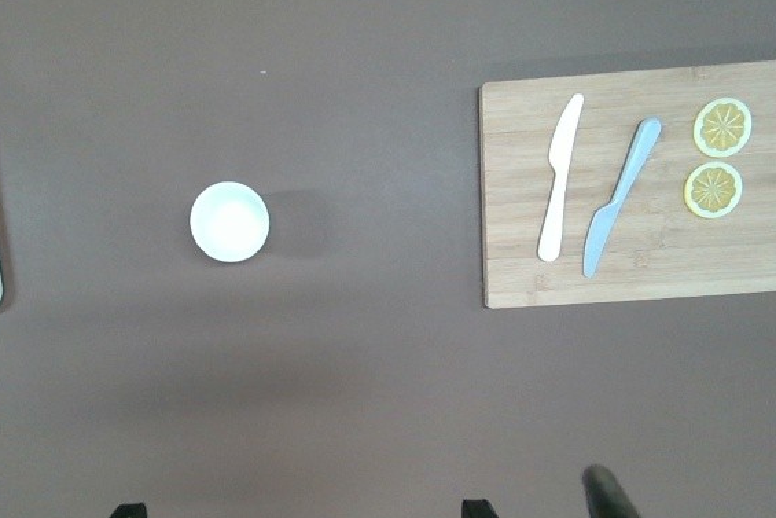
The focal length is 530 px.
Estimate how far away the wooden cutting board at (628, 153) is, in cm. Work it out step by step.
Actual span ≈ 24.0 cm
Edges: (623, 73), (637, 298)
Span in pixels = √((637 − 623)² + (298 − 73)²) = 225 px
Depth = focal length × actual span ÷ span in pixels = 530 × 24.0 ÷ 225 = 56.5 cm
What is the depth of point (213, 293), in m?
0.612
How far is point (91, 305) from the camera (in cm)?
61.9
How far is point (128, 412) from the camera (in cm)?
64.0
